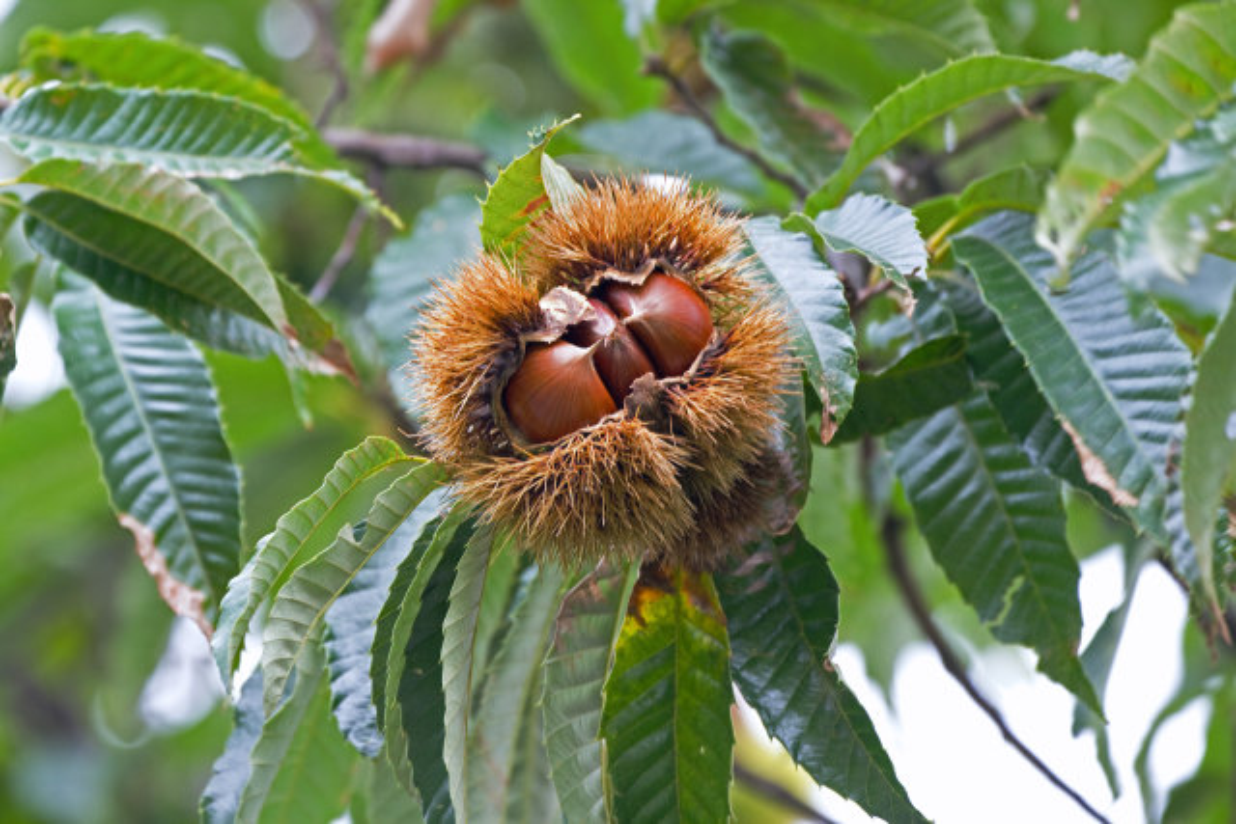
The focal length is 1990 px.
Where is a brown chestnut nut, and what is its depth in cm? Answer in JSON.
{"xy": [557, 392], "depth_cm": 39.4}
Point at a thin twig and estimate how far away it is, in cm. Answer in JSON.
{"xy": [715, 130], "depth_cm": 58.8}
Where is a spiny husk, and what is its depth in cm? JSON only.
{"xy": [659, 433], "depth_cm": 39.2}
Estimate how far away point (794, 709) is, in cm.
41.2
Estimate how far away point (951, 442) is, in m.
0.463
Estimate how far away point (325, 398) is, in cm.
75.6
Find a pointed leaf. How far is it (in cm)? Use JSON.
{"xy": [157, 442], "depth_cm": 46.4}
